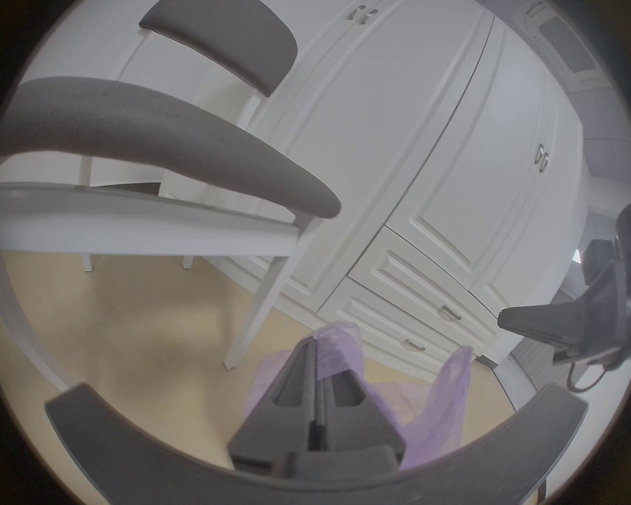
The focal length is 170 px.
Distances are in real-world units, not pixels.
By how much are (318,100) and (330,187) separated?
0.253 m

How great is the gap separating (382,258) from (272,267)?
345 mm

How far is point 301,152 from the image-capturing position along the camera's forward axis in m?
0.419

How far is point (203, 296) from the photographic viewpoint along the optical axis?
463mm

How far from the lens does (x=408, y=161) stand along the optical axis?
0.380 metres

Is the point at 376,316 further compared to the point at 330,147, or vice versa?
the point at 376,316

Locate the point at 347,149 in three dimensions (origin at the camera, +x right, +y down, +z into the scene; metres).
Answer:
(0.084, -0.271, 0.398)

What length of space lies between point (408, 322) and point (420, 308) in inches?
2.66

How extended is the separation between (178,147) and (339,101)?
0.484 m

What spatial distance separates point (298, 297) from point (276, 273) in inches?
13.80

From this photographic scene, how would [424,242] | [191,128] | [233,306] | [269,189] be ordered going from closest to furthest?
[191,128] → [269,189] → [424,242] → [233,306]

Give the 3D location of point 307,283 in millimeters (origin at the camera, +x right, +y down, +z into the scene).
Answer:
(-23, 95, 536)

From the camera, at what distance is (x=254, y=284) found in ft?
1.908

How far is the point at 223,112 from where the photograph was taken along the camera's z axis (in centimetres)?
40.2

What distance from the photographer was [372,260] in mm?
475

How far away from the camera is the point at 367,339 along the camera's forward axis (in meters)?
0.572

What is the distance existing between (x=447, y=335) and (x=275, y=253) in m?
0.705

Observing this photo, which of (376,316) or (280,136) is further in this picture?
(376,316)

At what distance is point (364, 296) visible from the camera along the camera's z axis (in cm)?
51.8

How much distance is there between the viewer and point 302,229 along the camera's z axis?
0.675 feet

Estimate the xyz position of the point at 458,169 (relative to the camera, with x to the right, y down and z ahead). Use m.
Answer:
(0.402, -0.235, 0.355)

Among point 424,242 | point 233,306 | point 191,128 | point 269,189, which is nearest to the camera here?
point 191,128
